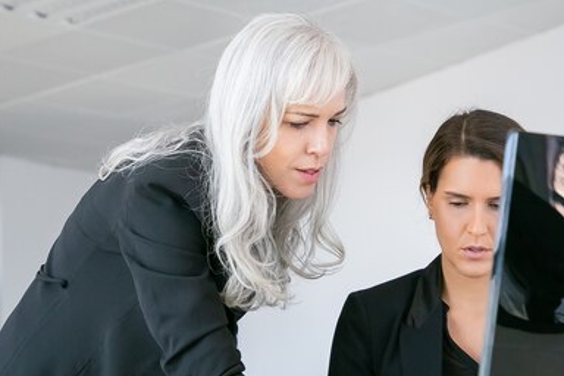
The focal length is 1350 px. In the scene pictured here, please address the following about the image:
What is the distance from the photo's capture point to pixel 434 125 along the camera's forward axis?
24.0ft

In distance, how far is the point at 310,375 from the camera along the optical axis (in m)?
8.15

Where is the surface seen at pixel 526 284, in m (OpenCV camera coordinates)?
(0.26, 0.10, 1.41)

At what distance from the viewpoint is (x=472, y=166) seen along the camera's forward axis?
7.18 ft

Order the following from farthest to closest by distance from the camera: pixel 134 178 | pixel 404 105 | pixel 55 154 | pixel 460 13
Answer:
pixel 55 154, pixel 404 105, pixel 460 13, pixel 134 178

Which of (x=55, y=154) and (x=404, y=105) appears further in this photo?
(x=55, y=154)

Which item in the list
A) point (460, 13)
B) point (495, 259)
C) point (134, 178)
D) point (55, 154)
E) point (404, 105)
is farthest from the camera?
point (55, 154)

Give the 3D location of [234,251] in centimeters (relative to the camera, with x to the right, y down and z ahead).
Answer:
(-6, 8, 171)

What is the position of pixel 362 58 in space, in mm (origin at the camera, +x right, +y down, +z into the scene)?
(417, -676, 7032)

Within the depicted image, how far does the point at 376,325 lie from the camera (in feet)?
7.06

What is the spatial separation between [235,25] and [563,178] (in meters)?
5.06

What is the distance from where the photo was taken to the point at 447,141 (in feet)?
7.30

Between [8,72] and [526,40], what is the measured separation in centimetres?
269

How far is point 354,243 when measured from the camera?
7758 millimetres

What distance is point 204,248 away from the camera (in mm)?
1719

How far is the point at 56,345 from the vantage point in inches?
72.4

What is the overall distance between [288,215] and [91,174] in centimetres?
789

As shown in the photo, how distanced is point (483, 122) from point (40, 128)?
21.1 ft

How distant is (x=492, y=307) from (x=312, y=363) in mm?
6812

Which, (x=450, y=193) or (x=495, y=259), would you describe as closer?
(x=495, y=259)

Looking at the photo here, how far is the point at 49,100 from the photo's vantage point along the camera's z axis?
773 cm

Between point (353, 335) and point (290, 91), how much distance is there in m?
0.58

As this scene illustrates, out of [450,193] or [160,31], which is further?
[160,31]
